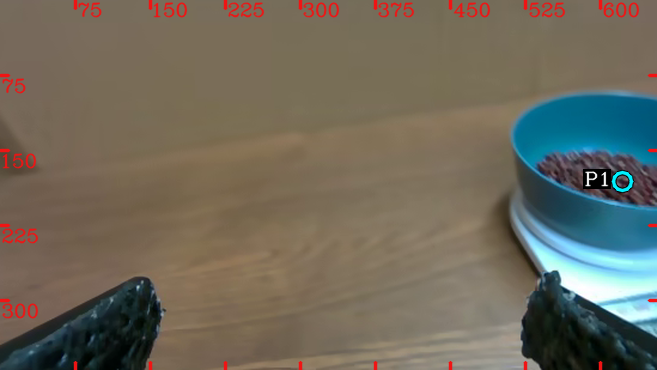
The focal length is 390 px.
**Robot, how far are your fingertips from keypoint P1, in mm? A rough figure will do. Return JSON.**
{"result_mm": 329}

